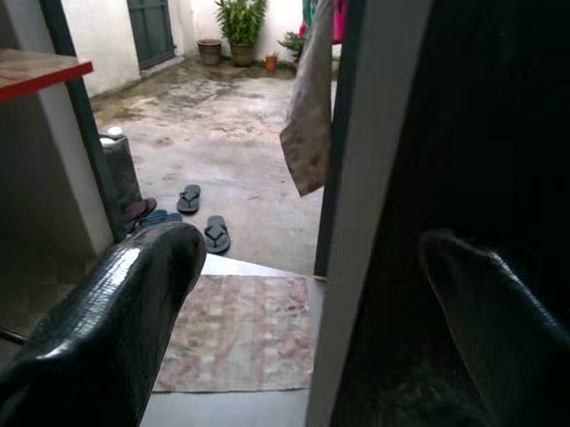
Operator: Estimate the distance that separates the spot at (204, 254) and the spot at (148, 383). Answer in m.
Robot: approx. 0.04 metres
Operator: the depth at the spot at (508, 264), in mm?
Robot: approx. 72 millimetres
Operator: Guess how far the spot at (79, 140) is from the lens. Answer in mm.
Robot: approx. 1088 millimetres
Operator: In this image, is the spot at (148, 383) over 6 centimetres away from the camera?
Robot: yes
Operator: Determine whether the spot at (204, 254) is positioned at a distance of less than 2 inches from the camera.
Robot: no
